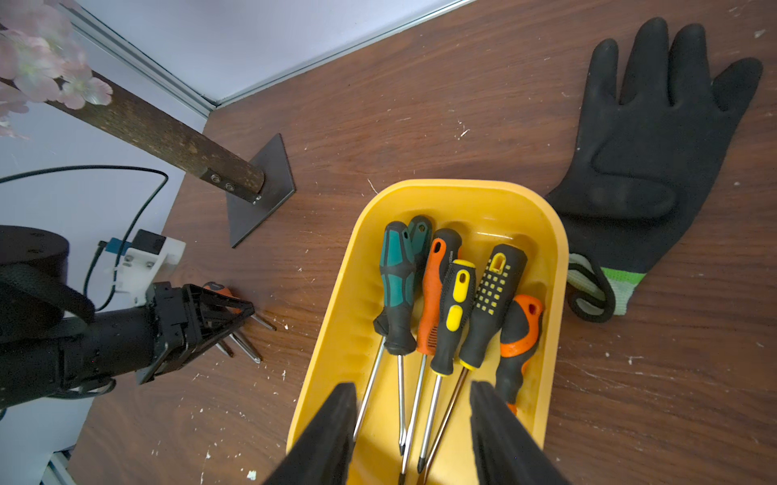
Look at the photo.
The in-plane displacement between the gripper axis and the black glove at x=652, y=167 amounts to 7.0 inches to the right and 1.8 inches up.
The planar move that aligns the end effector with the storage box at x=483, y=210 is 2.4 inches to the right and 0.5 inches up.
